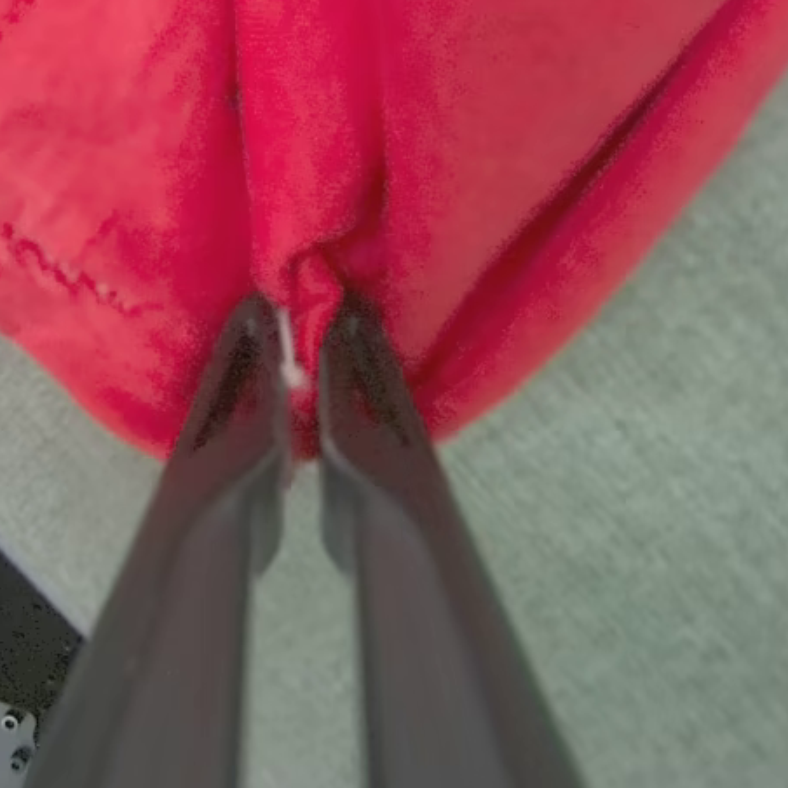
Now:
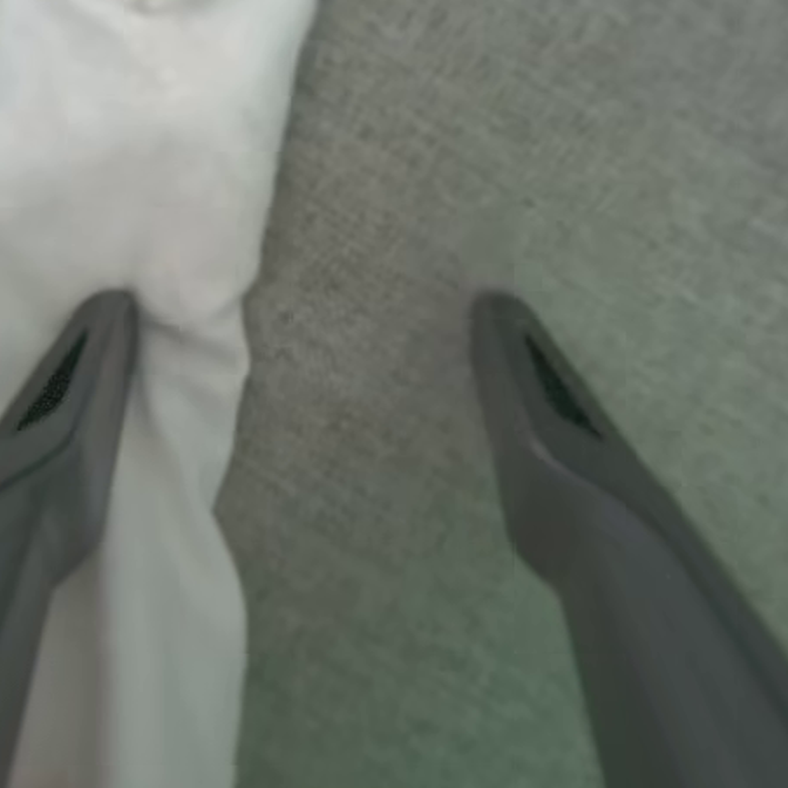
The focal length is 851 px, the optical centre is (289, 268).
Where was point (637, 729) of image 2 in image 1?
on the gripper
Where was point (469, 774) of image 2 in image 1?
out of view
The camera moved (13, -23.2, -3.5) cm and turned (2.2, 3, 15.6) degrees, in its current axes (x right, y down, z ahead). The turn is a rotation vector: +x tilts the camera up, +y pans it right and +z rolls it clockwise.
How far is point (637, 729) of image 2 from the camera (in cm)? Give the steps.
Match in image 1: it moves with the camera, so can't triangulate
Estimated depth ≈ 6.5 cm
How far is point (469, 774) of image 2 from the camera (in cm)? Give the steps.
Match in image 1: out of view, so can't triangulate
Estimated depth ≈ 10.5 cm
